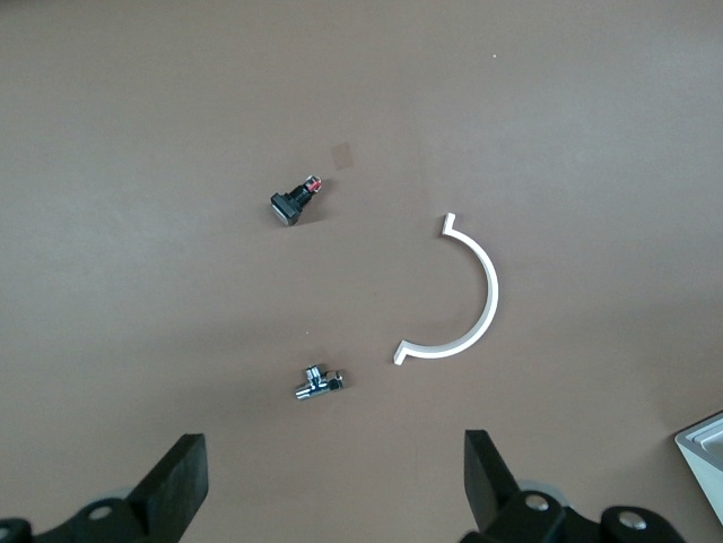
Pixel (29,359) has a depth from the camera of 574 mm.
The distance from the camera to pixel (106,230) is 553 mm.
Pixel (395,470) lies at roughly 568 mm from the camera.
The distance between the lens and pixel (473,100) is 519 mm.
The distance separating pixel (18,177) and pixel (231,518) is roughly 521 mm.
